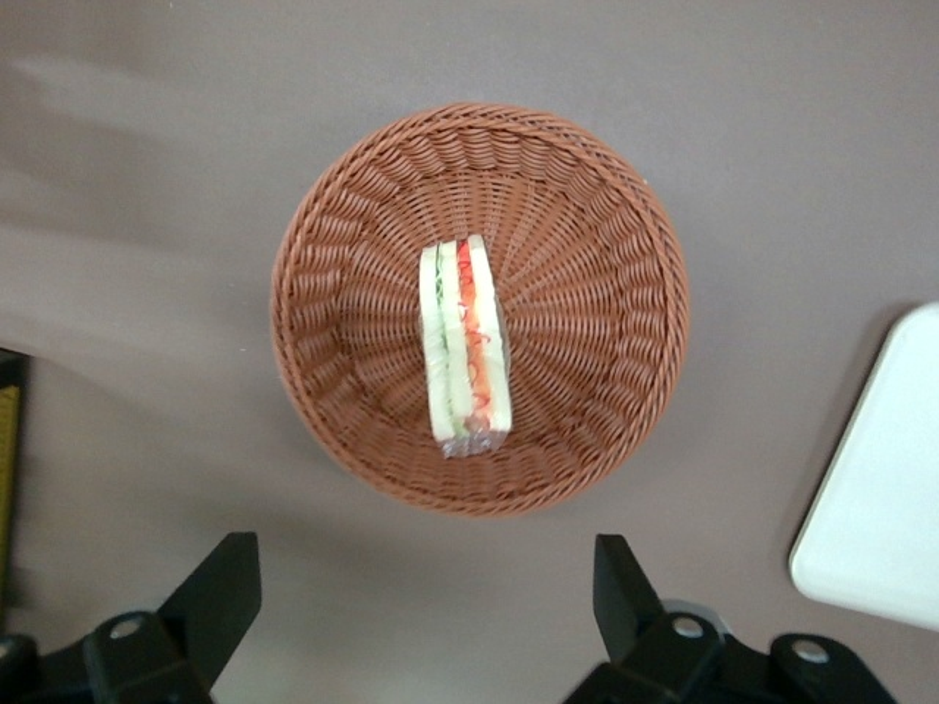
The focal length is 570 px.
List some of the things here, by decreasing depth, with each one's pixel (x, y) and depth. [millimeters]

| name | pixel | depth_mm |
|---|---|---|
| white plastic tray | [869, 539] | 487 |
| black and yellow box | [12, 365] | 456 |
| brown wicker basket | [589, 270] | 429 |
| wrapped sandwich | [464, 339] | 365 |

